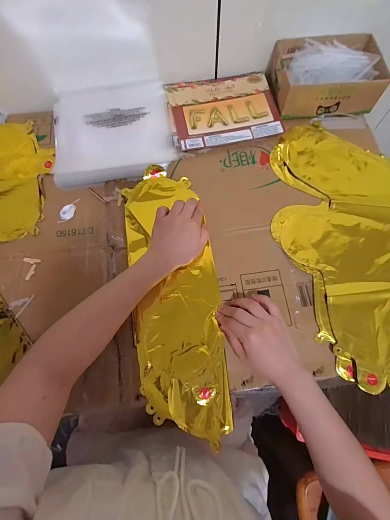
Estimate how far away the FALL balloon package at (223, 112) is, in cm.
53.2
